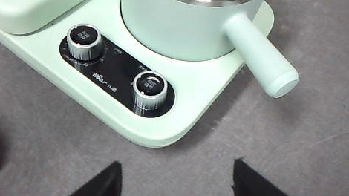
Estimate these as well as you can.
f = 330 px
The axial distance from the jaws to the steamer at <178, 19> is 21.1 centimeters.
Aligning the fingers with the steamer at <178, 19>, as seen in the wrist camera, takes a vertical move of 2.2 centimeters up.
